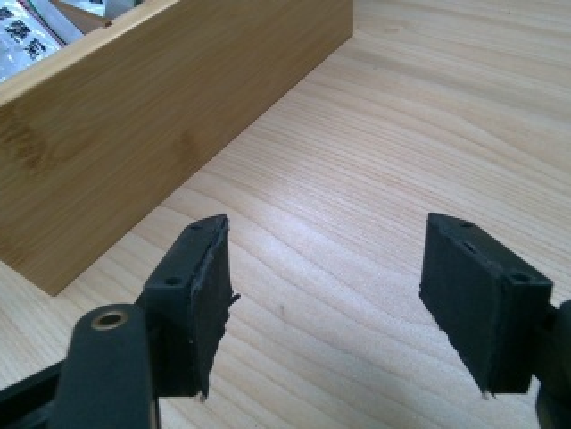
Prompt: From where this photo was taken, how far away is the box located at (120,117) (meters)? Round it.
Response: About 0.15 meters.

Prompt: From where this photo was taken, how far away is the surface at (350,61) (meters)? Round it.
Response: About 0.24 meters.

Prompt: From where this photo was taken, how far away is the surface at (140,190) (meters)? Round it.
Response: About 0.17 meters.

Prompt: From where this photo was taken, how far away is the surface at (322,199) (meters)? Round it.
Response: About 0.17 meters.

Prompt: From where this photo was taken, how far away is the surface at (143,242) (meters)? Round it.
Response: About 0.17 meters.

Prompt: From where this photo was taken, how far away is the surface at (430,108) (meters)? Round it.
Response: About 0.20 meters.

